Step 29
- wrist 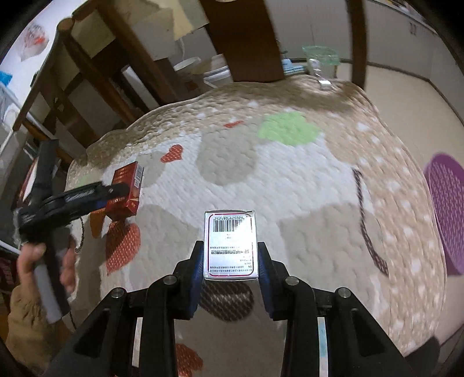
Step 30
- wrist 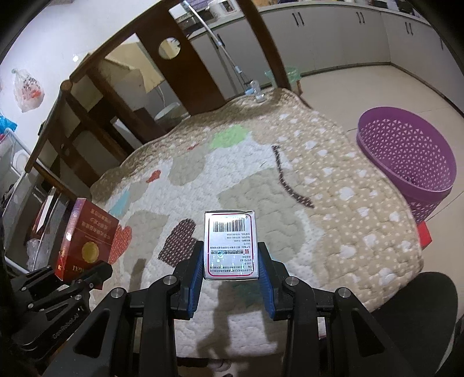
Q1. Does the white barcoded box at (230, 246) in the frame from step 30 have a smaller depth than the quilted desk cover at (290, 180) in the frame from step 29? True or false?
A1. true

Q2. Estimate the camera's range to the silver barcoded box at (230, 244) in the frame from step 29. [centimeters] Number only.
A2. 10.6

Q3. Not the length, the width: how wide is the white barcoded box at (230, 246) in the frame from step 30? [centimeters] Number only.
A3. 3.4

